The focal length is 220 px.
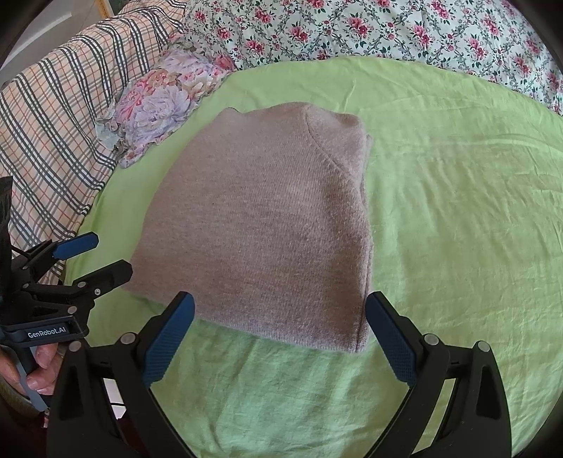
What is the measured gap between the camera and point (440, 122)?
242mm

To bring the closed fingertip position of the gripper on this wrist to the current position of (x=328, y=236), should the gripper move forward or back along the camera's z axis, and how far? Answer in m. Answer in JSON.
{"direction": "forward", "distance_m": 0.024}

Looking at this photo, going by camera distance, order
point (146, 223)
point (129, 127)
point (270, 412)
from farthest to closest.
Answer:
1. point (129, 127)
2. point (146, 223)
3. point (270, 412)

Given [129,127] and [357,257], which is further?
[129,127]

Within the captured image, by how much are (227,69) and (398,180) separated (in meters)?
0.612

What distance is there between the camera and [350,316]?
0.124 meters

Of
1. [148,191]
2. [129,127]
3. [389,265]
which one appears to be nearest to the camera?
[389,265]

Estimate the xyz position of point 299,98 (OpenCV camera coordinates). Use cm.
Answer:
(4.1, -24.9, 34.3)

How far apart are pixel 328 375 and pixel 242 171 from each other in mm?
187

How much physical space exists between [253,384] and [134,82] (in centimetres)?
77.0

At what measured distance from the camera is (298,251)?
6.00 inches

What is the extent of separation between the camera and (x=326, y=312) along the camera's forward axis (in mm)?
130

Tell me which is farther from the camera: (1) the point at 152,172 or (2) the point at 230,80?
(2) the point at 230,80

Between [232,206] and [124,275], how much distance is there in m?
0.107

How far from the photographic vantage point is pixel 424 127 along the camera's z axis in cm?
24.7

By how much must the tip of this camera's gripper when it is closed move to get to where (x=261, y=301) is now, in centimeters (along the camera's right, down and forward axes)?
(-1.2, 0.9, 1.2)

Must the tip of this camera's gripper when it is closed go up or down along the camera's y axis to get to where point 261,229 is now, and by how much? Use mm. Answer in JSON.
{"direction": "up", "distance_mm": 39}

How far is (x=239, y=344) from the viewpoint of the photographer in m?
0.155

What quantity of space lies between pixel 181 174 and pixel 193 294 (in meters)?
0.139

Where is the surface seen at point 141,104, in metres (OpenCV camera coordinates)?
(-0.375, -0.355, 0.429)

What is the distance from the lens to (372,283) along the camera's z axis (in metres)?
0.158

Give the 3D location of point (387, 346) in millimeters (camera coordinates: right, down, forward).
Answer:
(50, 52, 79)

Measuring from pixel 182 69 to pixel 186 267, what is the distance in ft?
2.066

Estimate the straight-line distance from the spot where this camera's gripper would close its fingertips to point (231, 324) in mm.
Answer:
46

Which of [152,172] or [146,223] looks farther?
[152,172]

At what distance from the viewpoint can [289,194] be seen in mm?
173

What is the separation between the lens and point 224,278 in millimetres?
153
